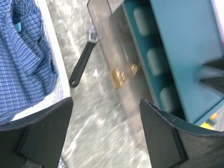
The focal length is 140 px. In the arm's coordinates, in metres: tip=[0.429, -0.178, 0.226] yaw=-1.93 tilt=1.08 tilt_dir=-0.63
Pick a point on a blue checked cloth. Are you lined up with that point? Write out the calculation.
Blue checked cloth: at (24, 59)
Where the gripper would land, going straight down: (70, 102)
Error right in the picture ≈ -0.098 m
Error up in the picture ≈ 0.073 m
Picture right, in the arm's axes = (cos(yaw), sin(yaw)) = (cos(-1.93), sin(-1.93)) = (-0.352, -0.936)
Picture up, in the arm's axes = (-sin(yaw), cos(yaw)) = (0.936, -0.352)
Move = error right * picture right + error up * picture up = -0.098 * (-0.352, -0.936) + 0.073 * (0.936, -0.352) = (0.103, 0.066) m
New position = tip + move = (0.429, -0.178) + (0.103, 0.066) = (0.532, -0.112) m
Distance to move = sqrt(0.103^2 + 0.066^2) = 0.122 m
Lined up (within 0.02 m)? 0.122 >= 0.02, so no
